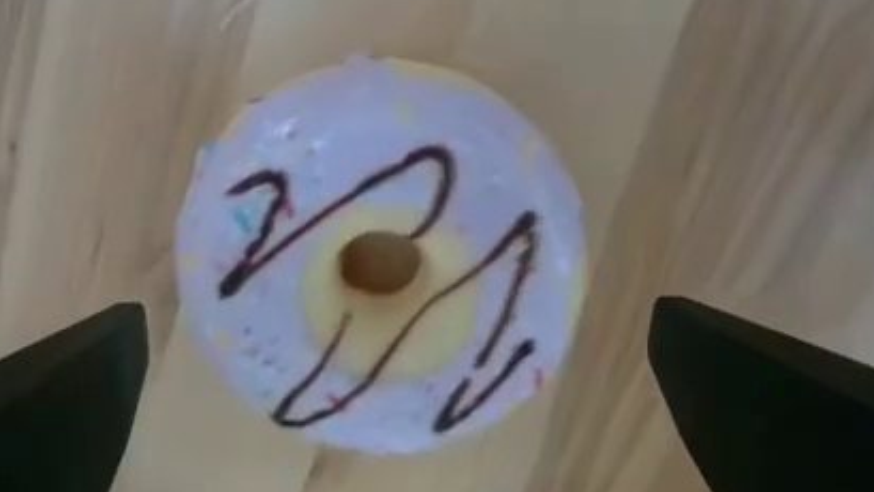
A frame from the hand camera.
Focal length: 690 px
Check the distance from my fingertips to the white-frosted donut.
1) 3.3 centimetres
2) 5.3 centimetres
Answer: 1
